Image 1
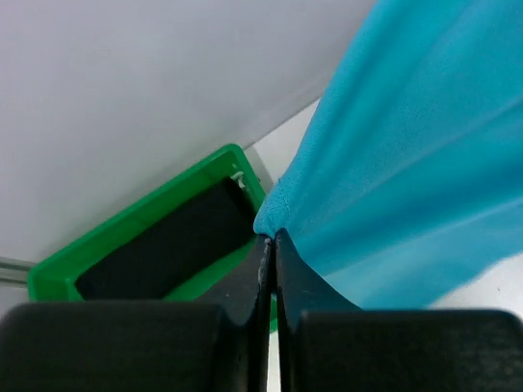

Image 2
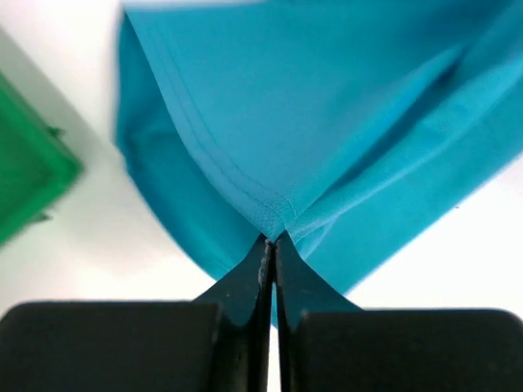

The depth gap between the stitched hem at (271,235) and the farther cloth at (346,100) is 14.8 cm.
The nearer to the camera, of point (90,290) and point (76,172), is point (76,172).
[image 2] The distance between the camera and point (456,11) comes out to 29.0 cm.
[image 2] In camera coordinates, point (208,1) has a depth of 32.1 cm.
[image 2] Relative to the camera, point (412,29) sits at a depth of 29.7 cm.
